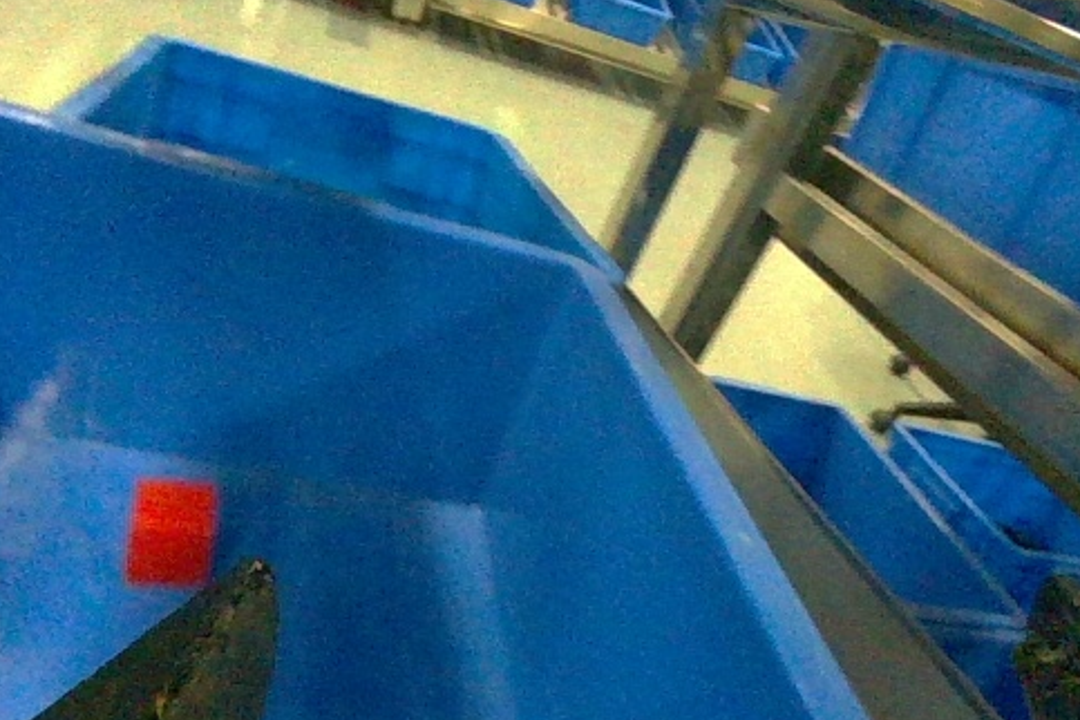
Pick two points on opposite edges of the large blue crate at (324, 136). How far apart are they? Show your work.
True size ≈ 32.9 cm
Edges: (106, 73), (561, 206)
Size in pixels = √((561 - 106)² + (206 - 73)²) = 474 px
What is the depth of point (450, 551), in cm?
50.8
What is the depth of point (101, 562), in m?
0.419
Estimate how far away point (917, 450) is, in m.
1.346
